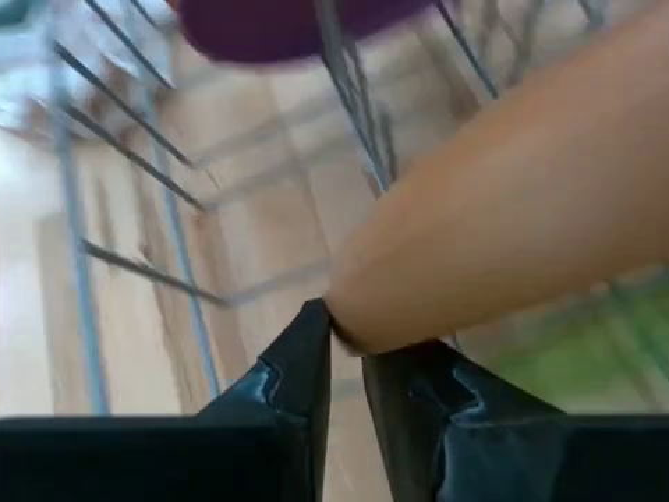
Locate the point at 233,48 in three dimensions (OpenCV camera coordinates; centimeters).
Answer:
(-4.8, -9.6, 20.9)

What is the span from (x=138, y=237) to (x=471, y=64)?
27.3 centimetres

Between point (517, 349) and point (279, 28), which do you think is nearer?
point (279, 28)

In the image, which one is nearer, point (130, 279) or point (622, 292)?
point (622, 292)

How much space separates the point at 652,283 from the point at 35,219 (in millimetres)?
439

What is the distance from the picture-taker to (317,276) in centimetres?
29.6

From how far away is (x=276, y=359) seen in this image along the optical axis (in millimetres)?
73

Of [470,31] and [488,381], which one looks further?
[470,31]

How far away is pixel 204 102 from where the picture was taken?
36.0 centimetres

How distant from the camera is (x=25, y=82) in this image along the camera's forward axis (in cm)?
37.1

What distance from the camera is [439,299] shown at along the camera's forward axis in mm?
75

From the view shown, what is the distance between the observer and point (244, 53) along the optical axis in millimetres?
216

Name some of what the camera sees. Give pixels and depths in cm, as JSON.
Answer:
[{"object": "brown plate", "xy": [551, 195], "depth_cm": 6.1}]

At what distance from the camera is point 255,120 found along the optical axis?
1.132 ft

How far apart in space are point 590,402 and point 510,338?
4.9cm

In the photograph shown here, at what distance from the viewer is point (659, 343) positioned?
249mm

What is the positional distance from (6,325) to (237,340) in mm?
198

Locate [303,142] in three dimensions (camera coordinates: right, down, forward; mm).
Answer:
(-24, -79, 330)
